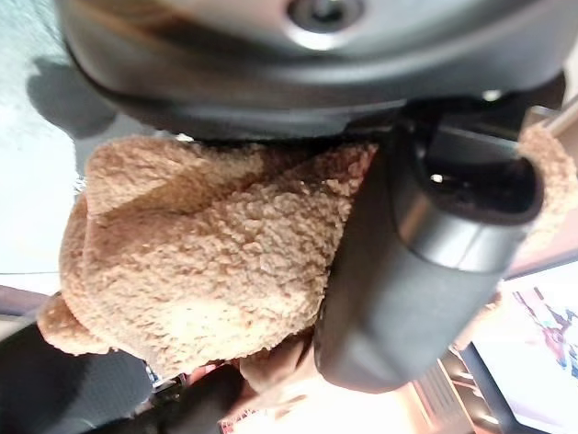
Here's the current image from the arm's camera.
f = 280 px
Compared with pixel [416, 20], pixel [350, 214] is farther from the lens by 3 cm.
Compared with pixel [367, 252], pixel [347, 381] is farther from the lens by 2 cm.
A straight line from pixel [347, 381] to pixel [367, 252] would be 5 cm long.
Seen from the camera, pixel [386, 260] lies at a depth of 6 cm.
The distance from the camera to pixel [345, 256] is 7 cm.
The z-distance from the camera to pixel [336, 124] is 6 cm.
